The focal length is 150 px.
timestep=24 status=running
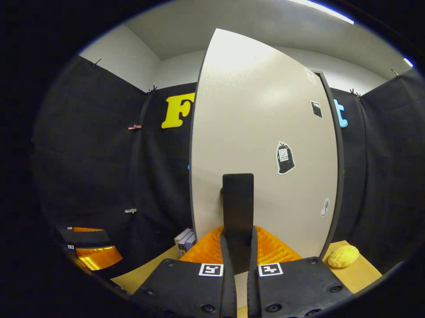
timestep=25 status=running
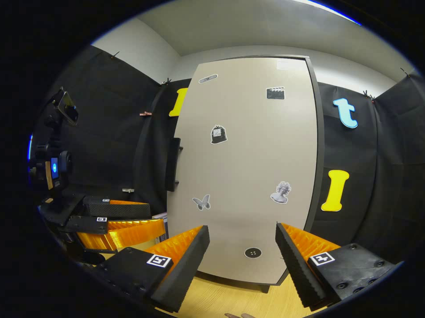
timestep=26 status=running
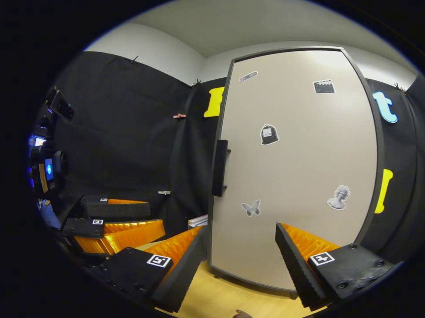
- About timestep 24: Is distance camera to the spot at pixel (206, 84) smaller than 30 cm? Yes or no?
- yes
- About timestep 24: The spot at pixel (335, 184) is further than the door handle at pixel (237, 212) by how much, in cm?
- Roughly 11.1 cm farther from the camera.
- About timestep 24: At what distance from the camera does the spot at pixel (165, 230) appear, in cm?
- 89.2 cm.
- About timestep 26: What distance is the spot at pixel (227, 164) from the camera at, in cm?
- The depth is 34.4 cm.
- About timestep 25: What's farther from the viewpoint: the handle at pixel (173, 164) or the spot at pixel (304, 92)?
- The more distant is the handle at pixel (173, 164).
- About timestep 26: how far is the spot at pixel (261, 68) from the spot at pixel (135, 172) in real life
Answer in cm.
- Just about 105.5 cm.
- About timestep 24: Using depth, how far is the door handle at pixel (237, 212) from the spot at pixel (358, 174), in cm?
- About 103.0 cm apart.
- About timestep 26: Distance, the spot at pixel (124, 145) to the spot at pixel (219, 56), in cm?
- approx 165.6 cm
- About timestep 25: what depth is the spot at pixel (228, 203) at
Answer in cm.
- Maybe 30.2 cm.
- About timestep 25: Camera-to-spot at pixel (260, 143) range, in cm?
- Maybe 28.1 cm.
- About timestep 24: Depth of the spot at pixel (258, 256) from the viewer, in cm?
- It's roughly 7.7 cm from the lens.
